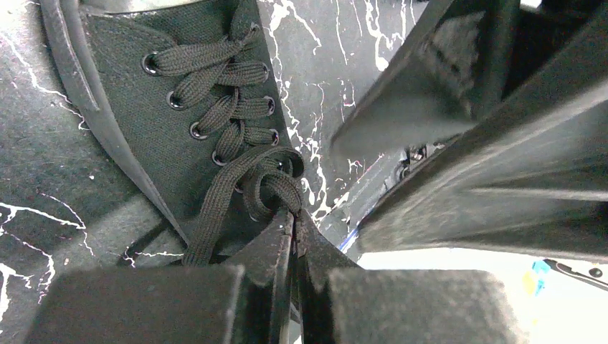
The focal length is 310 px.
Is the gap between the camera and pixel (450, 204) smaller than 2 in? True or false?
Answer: False
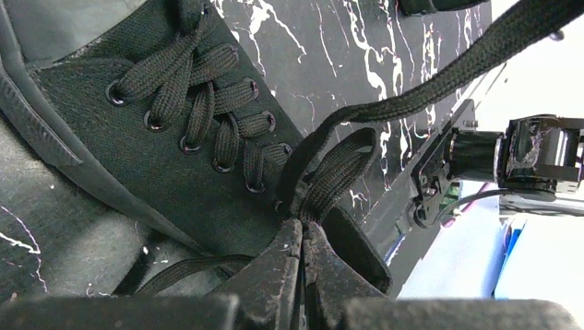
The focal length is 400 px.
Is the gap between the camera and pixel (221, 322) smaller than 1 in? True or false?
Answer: False
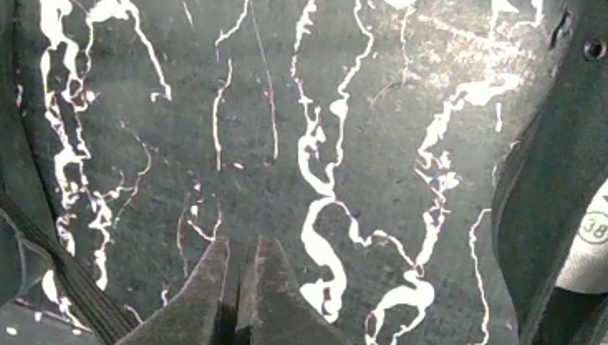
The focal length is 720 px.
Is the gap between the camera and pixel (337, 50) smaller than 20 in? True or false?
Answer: True
